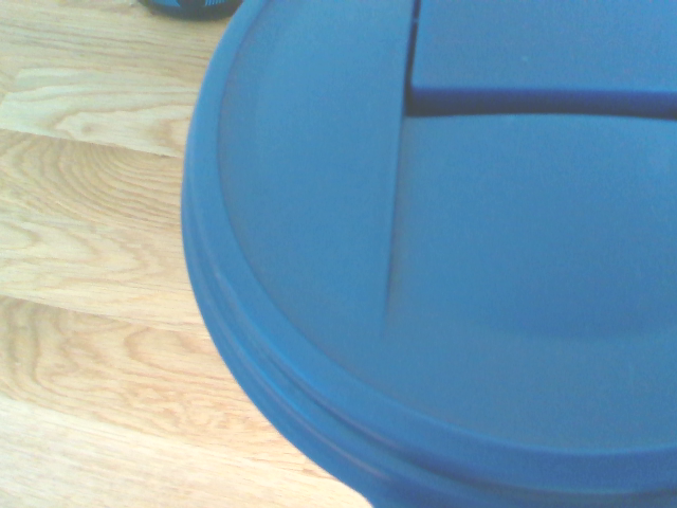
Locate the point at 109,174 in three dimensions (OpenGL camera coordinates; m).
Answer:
(-0.132, 0.042, -0.369)

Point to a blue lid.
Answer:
(476, 265)

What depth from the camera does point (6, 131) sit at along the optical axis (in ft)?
1.278

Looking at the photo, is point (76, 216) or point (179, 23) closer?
point (76, 216)

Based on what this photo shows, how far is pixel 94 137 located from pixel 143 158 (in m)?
0.036

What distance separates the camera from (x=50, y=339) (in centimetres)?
32.8

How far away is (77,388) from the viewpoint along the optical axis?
0.316 metres

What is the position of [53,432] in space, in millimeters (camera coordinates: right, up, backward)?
(-136, -87, -307)

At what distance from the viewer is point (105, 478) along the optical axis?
0.972 ft

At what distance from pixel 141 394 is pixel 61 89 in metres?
0.205

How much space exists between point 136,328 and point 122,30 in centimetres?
20.6

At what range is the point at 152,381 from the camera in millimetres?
314

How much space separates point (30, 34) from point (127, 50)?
0.071 metres

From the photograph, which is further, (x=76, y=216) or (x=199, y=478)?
(x=76, y=216)

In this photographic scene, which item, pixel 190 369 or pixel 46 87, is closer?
pixel 190 369

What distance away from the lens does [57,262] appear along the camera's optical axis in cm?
34.7

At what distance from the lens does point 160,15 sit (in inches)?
16.49

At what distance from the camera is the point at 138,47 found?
40.9cm
